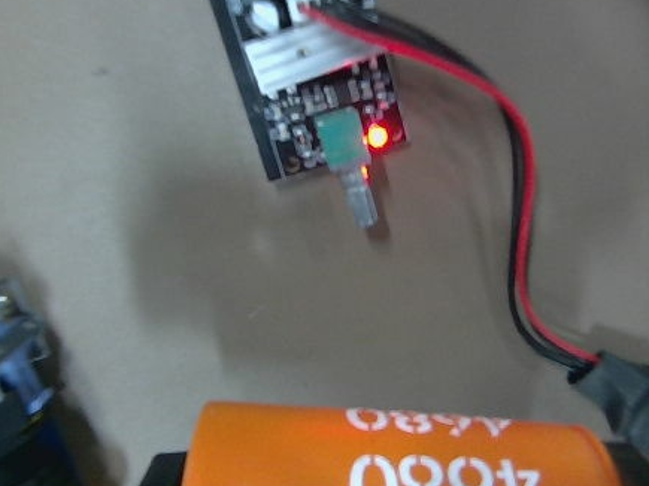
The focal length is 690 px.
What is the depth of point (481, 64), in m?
0.166
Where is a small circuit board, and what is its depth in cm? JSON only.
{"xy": [302, 73], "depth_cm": 15.5}
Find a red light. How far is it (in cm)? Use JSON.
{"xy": [378, 137], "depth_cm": 16.6}
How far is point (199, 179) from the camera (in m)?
0.172
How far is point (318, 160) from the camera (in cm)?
16.7
